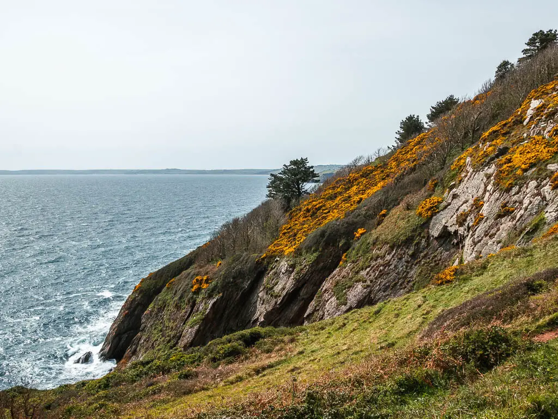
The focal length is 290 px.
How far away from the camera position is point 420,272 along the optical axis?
2320cm

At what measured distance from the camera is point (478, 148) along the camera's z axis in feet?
93.0

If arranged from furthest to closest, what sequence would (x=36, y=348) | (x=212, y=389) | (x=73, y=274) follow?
(x=73, y=274) → (x=36, y=348) → (x=212, y=389)

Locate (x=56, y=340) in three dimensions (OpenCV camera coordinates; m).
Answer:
(-27.57, 16.20, 36.28)

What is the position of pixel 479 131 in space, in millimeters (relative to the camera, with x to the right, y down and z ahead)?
(25037, -9708, 36531)

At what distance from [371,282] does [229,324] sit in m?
17.0

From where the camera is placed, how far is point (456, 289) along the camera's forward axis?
16.9 metres

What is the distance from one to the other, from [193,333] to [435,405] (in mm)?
28665

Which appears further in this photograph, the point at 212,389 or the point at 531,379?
the point at 212,389

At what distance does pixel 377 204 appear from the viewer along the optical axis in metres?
35.5

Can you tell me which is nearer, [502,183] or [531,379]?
[531,379]

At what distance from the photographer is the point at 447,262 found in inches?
888

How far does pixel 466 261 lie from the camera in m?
20.3

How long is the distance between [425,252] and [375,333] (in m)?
10.6

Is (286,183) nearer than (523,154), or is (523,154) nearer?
(523,154)

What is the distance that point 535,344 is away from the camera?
8.29 m

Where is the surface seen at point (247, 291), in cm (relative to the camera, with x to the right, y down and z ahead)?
(-378, 965, 3462)

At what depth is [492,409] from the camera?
6230mm

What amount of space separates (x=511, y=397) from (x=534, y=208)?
15.8 m

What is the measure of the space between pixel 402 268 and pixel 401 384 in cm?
1723

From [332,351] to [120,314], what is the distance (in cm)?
3377

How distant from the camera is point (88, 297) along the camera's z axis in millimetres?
45625

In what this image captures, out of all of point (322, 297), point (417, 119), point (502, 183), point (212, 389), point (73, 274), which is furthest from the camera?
point (417, 119)
